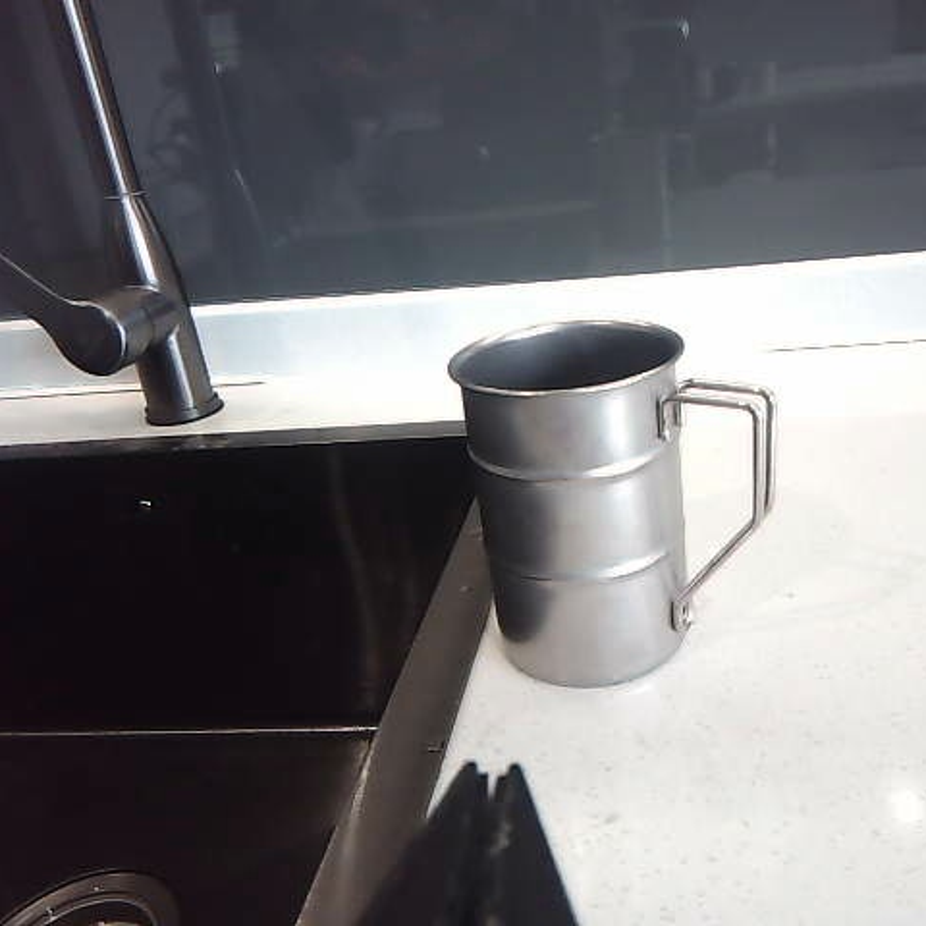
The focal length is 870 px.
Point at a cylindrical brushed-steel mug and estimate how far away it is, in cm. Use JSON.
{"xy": [573, 404], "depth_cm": 24.7}
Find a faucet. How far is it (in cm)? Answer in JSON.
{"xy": [139, 323], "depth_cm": 51.9}
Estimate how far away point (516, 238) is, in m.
0.60
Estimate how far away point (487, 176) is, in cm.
58.8
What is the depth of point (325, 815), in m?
0.52
